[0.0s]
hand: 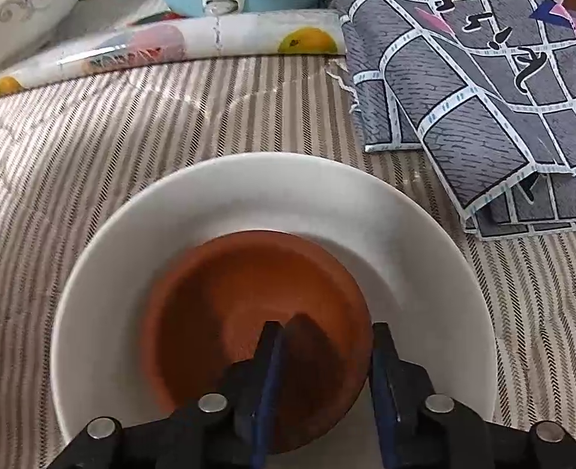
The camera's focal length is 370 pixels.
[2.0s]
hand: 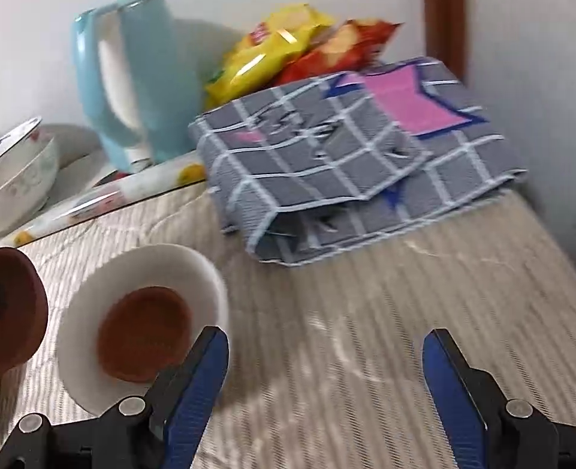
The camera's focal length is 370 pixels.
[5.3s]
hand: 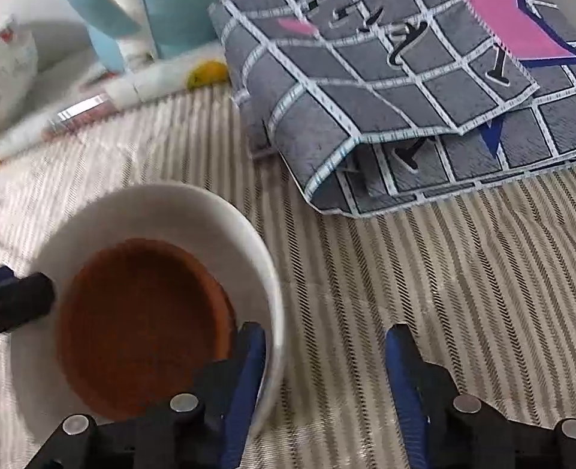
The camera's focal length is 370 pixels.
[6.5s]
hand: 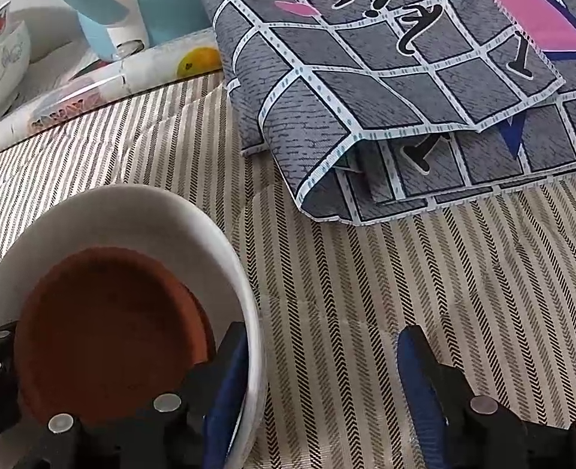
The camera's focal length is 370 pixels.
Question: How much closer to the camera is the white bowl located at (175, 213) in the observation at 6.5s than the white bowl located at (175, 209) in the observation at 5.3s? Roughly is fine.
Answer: 3 cm.

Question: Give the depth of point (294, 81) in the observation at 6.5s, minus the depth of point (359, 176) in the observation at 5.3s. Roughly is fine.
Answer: -6 cm.

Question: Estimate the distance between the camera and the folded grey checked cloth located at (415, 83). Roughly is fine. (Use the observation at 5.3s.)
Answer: 20 cm.

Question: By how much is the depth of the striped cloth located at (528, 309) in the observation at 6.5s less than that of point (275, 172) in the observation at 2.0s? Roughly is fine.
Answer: 15 cm.

